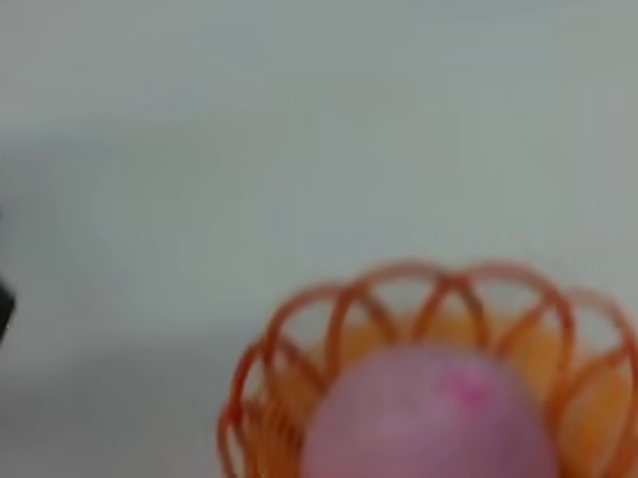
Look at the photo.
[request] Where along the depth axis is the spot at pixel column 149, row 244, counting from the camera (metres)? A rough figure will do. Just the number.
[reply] 0.49
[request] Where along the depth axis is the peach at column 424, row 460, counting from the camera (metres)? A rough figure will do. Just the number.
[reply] 0.34
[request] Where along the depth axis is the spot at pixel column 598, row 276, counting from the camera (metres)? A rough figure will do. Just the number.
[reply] 0.47
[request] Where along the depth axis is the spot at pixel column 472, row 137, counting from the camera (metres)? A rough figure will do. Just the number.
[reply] 0.54
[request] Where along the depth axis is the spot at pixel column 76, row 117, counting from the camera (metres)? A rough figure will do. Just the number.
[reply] 0.55
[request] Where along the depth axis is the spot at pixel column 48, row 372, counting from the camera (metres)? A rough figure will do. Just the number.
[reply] 0.43
